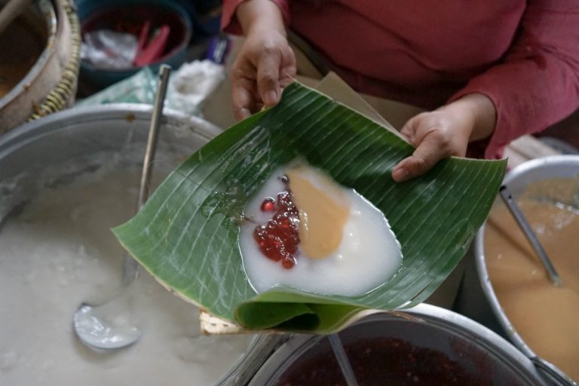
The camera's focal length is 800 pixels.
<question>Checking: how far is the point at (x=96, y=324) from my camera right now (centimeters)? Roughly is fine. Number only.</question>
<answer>93</answer>
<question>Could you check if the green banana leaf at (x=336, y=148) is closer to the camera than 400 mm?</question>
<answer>no</answer>
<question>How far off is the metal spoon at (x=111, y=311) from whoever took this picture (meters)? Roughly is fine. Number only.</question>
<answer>0.95</answer>
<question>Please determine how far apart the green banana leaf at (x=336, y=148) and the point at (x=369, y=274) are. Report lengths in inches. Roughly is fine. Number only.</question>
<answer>5</answer>
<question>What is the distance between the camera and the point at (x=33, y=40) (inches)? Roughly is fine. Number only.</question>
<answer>43</answer>
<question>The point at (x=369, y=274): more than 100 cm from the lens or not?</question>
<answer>no</answer>
